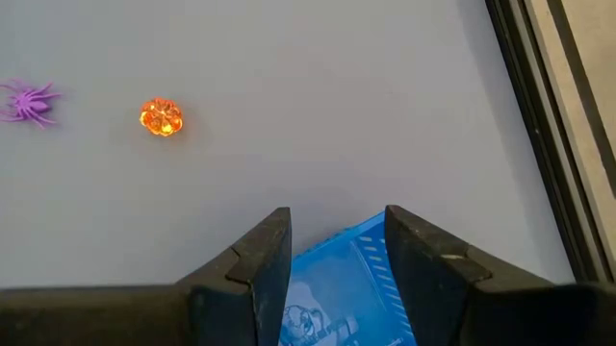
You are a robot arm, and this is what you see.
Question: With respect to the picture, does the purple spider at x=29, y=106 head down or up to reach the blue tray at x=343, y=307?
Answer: down

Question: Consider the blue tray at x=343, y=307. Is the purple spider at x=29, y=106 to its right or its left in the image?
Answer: left

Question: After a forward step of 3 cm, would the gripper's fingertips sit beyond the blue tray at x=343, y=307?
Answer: No.

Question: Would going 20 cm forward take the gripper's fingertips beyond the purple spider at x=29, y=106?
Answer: Yes.

